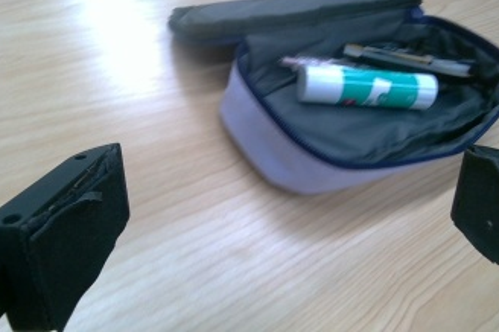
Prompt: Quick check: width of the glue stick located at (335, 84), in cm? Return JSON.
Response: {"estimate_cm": 2.4}

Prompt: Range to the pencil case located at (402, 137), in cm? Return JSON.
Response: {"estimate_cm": 21.7}

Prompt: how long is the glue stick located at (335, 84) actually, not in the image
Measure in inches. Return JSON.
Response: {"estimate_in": 4.0}

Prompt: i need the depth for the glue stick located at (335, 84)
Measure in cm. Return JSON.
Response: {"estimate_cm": 22.5}

